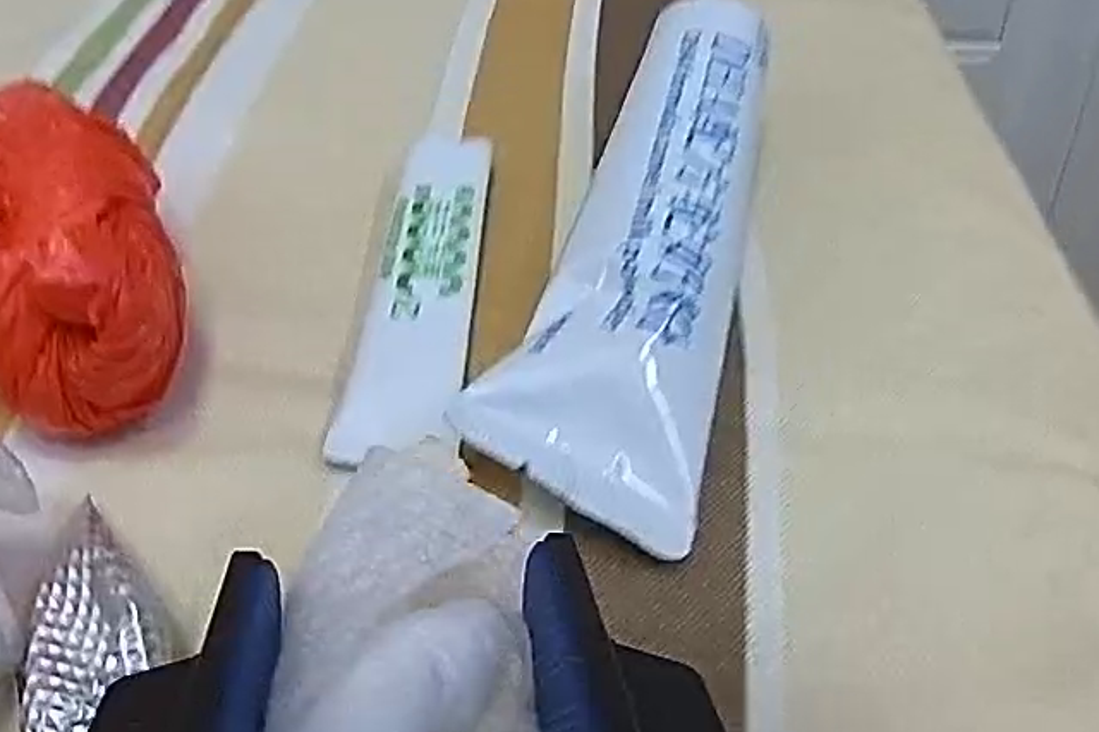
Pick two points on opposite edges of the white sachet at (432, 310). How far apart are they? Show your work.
Physical span ≈ 2.0 cm
Endpoints: (370, 292), (471, 321)
Span in the image = √((471 - 370)² + (321 - 292)²) = 105 px
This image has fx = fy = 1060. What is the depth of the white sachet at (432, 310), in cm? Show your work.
Distance = focal length × physical span / span in the image = 1060 × 2.0 / 105 = 20.2 cm
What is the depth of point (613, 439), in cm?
16.2
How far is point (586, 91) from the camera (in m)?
0.26
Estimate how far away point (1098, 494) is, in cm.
15.5
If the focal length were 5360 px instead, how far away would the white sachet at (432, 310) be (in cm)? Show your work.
Distance = focal length × physical span / span in the image = 5360 × 2.0 / 105 = 102.1 cm
